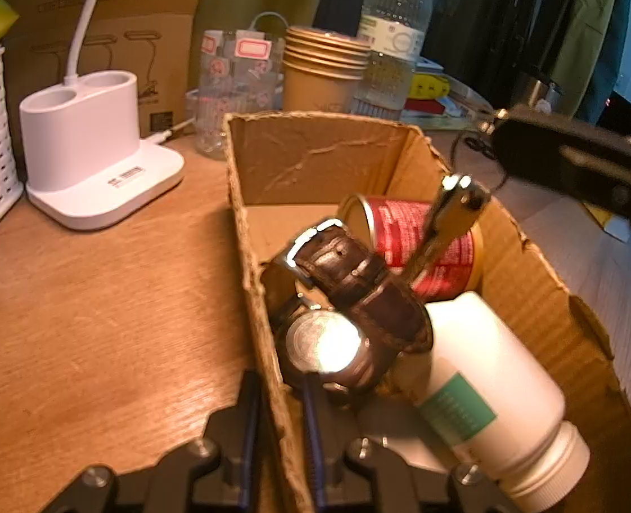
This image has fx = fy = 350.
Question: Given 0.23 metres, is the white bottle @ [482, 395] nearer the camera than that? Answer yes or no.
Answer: Yes.

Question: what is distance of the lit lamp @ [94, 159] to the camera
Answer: 0.191 metres.

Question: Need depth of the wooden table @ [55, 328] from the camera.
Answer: 0.126 metres.

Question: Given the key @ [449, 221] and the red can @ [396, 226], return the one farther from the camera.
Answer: The red can.

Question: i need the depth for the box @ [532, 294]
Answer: 0.137 metres.

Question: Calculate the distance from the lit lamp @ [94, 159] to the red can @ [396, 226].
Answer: 0.193 metres.

